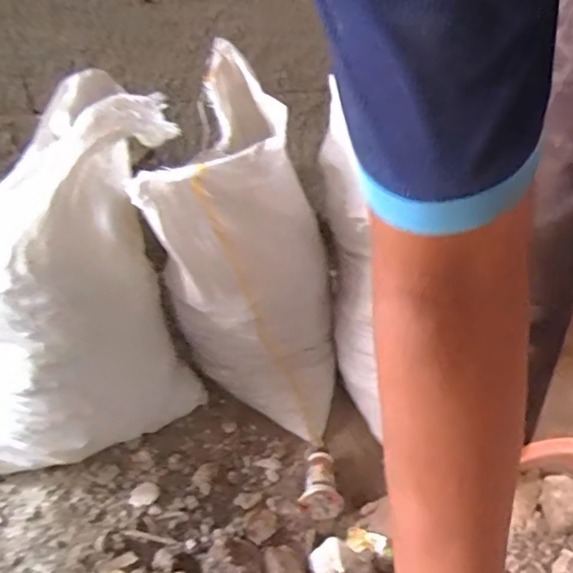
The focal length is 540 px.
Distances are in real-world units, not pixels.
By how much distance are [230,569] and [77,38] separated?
0.975 meters

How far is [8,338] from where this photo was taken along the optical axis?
69.5cm

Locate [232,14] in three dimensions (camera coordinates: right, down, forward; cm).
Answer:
(-10.5, -52.4, 101.6)

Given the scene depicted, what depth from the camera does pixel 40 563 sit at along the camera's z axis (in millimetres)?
720

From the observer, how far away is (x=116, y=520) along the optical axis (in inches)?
30.51

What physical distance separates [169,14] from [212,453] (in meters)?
0.802

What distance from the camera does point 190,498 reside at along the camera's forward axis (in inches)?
32.28

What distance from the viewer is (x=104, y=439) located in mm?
783

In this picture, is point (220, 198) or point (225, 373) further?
point (225, 373)

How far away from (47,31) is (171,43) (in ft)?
0.751

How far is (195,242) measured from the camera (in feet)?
2.199

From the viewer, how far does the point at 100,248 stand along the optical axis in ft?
2.274

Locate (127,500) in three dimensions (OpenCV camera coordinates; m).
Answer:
(-0.233, 0.314, 0.800)

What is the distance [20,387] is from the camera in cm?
69.6

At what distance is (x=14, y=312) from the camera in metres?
0.688

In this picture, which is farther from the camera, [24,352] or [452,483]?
[24,352]

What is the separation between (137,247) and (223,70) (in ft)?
0.955

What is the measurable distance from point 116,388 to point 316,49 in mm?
777

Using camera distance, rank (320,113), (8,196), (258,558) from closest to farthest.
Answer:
(8,196) → (258,558) → (320,113)

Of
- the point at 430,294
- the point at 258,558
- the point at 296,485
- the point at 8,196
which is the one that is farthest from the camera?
the point at 296,485

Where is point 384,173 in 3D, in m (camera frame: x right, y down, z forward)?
(0.046, -0.053, 0.249)

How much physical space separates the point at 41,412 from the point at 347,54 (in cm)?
65.3

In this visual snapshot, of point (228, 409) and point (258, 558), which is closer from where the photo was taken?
point (258, 558)
